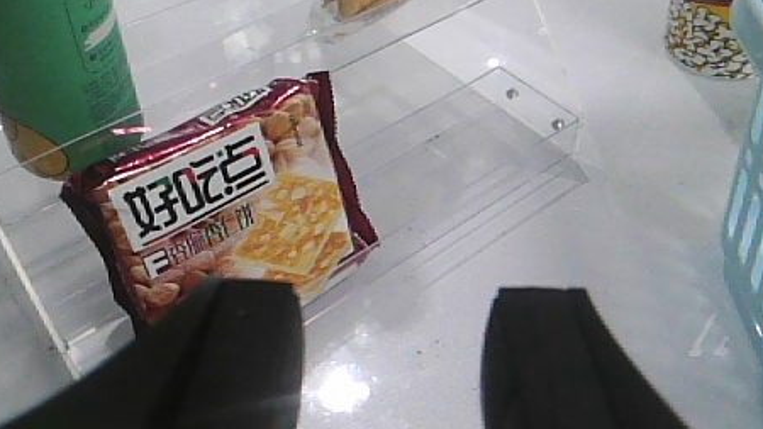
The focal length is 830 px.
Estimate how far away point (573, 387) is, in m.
0.09
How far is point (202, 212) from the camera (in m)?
0.41
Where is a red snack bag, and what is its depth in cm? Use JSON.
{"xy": [241, 192], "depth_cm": 41.8}
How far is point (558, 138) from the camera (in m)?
0.59
